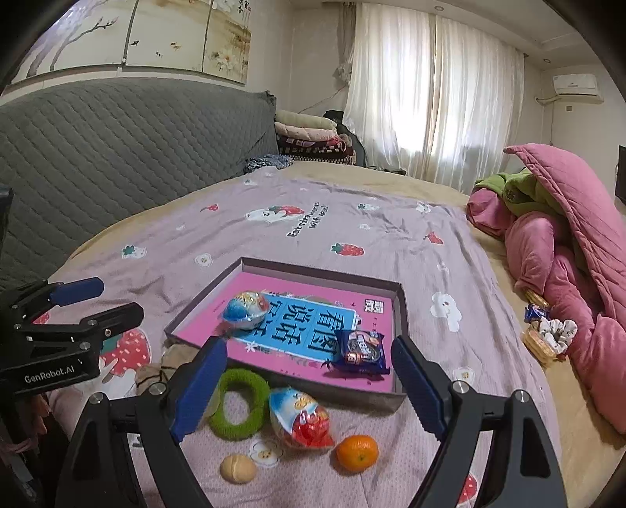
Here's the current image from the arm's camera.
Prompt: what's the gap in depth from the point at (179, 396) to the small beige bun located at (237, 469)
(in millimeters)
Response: 83 millimetres.

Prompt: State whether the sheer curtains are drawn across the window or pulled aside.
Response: The sheer curtains are drawn across the window.

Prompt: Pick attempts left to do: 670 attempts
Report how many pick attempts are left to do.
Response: There are 670 pick attempts left to do.

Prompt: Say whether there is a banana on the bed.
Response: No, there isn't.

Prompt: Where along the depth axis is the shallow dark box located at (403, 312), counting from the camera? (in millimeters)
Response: 336 millimetres.

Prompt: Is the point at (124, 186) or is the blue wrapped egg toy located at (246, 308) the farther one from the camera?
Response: The point at (124, 186).

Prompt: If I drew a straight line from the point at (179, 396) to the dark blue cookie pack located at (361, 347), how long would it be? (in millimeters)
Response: 235 millimetres.

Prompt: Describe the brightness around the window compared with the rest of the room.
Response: The window area is very bright, with daylight glowing through the pale curtains, while the rest of the room is more softly lit.

